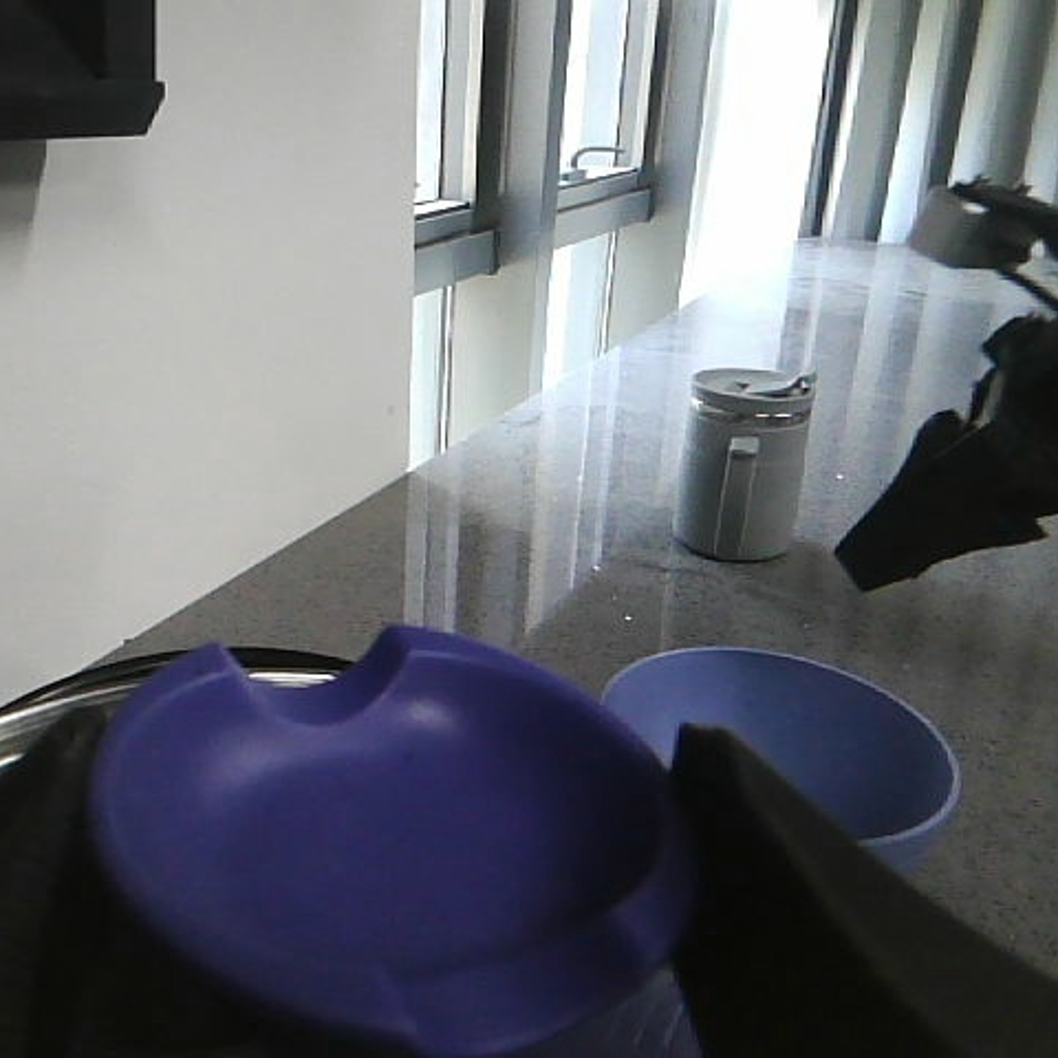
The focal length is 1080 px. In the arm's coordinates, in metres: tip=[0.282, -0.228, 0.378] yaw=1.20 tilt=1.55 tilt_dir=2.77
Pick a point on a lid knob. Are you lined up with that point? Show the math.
Lid knob: at (378, 794)
Where the gripper would land if lowered straight down: (396, 793)
Error right in the image ~ -0.001 m
Error up in the image ~ -0.008 m
Image right, in the arm's axes = (cos(yaw), sin(yaw)) = (cos(1.20), sin(1.20)) = (0.362, 0.932)
Image up, in the arm's axes = (-sin(yaw), cos(yaw)) = (-0.932, 0.362)
Move = error right * image right + error up * image up = -0.001 * (0.362, 0.932) + (-0.008) * (-0.932, 0.362) = (0.007, -0.004) m
Goal = tip + move = (0.282, -0.228) + (0.007, -0.004) = (0.289, -0.232) m
Distance to move = sqrt(0.007**2 + (-0.004)**2) = 0.008 m
Lined up (within 0.02 m)? 0.008 < 0.02, so yes
